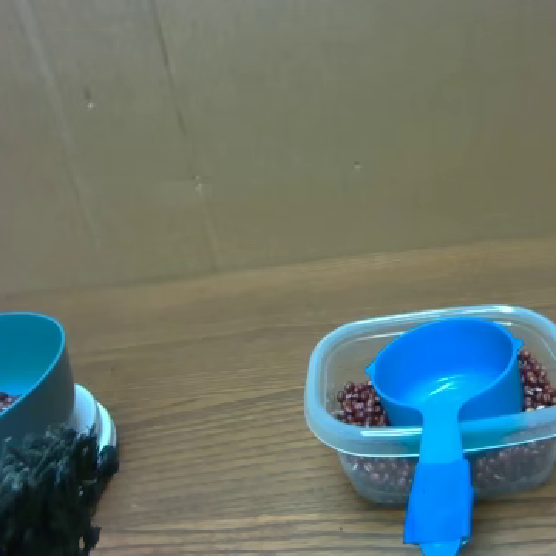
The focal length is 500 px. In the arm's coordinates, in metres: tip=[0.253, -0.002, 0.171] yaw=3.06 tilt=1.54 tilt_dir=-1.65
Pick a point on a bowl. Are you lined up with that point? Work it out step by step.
Bowl: pixel (513, 442)
Going straight down, the gripper lands: below the picture
Offset right in the picture ≈ 0.067 m
Offset up in the picture ≈ 0.114 m
Picture right, in the arm's axes = (cos(yaw), sin(yaw)) = (cos(3.06), sin(3.06)) = (-0.997, 0.082)
Picture up, in the arm's axes = (-sin(yaw), cos(yaw)) = (-0.082, -0.997)
Move = offset right × picture right + offset up × picture up = 0.067 × (-0.997, 0.082) + 0.114 × (-0.082, -0.997) = (-0.076, -0.108) m
Target = tip + move = (0.253, -0.002) + (-0.076, -0.108) = (0.177, -0.110) m
Distance to move = √((-0.076)² + (-0.108)²) = 0.132 m
Lined up (within 0.02 m)? 0.132 ≥ 0.02, so no
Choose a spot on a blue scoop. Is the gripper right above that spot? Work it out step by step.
Blue scoop: pixel (445, 376)
Going straight down, the gripper lands: below the picture
Offset right in the picture ≈ 0.048 m
Offset up in the picture ≈ 0.202 m
Picture right, in the arm's axes = (cos(yaw), sin(yaw)) = (cos(3.06), sin(3.06)) = (-0.997, 0.082)
Picture up, in the arm's axes = (-sin(yaw), cos(yaw)) = (-0.082, -0.997)
Move = offset right × picture right + offset up × picture up = 0.048 × (-0.997, 0.082) + 0.202 × (-0.082, -0.997) = (-0.064, -0.197) m
Target = tip + move = (0.253, -0.002) + (-0.064, -0.197) = (0.189, -0.199) m
Distance to move = √((-0.064)² + (-0.197)²) = 0.207 m
Lined up (within 0.02 m)? 0.207 ≥ 0.02, so no
